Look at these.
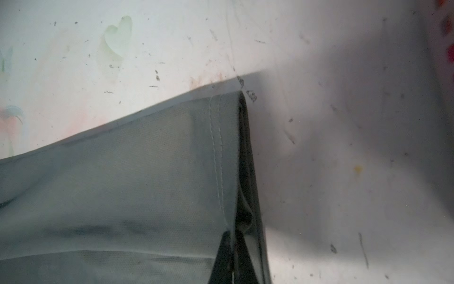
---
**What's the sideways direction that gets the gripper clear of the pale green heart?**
right

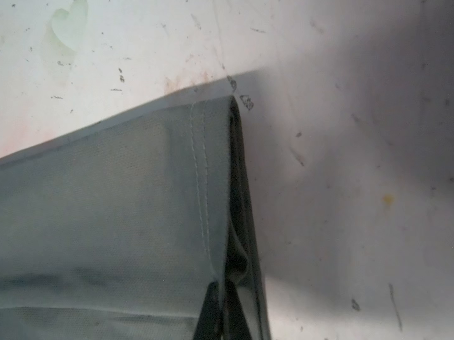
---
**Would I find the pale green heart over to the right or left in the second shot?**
left

